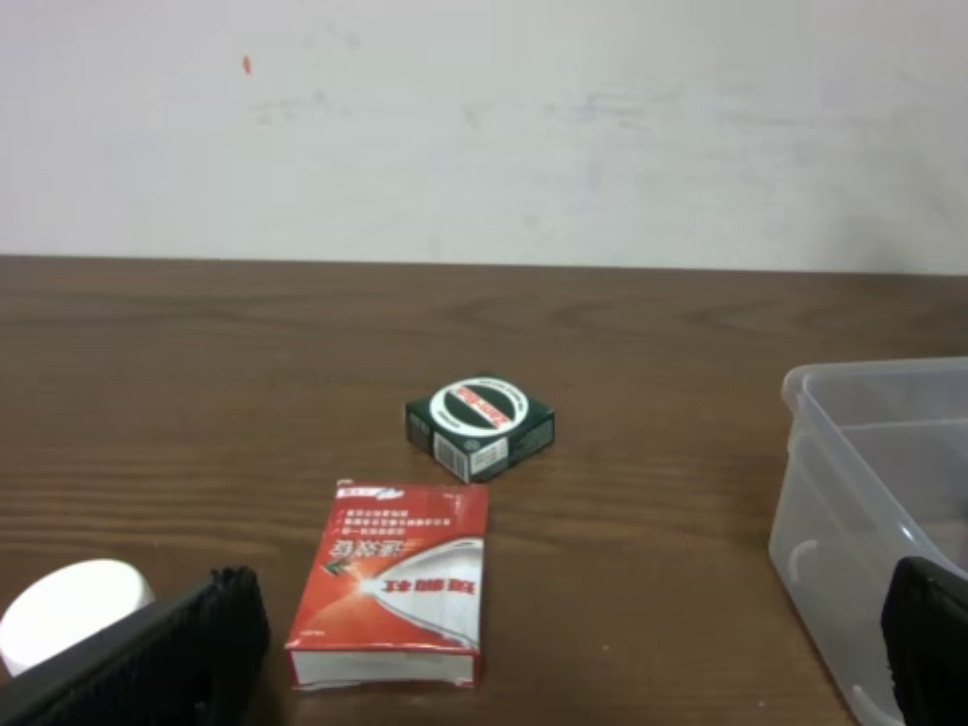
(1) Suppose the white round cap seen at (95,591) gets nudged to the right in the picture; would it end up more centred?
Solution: Yes.
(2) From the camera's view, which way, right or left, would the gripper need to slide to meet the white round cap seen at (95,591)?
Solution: Left.
